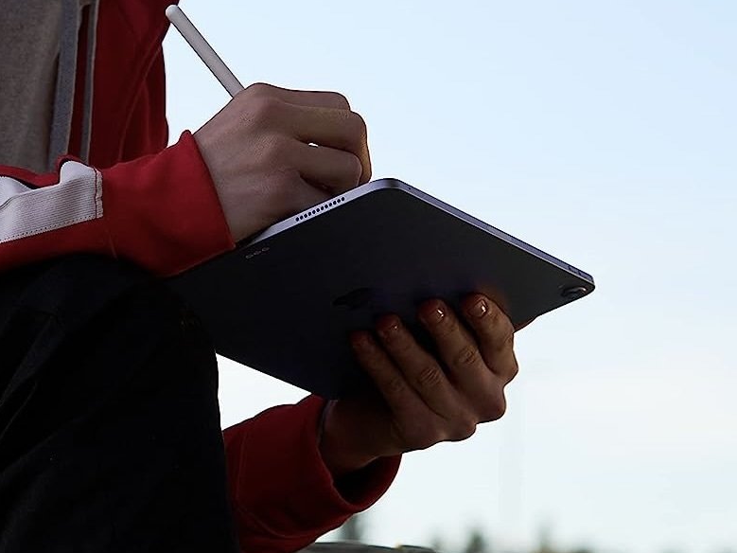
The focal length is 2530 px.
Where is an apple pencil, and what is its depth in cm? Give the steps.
Location: (204, 50)
Opposite edges: (168, 8), (238, 93)
Size in the image = sqrt((238 - 168)^2 + (93 - 8)^2) = 110 px
True size ≈ 6.5 cm
Depth = focal length * true size / size in the image = 2530 * 6.5 / 110 = 149.5 cm
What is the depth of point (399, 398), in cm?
143.6
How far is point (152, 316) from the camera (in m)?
1.163
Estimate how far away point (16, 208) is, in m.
1.222
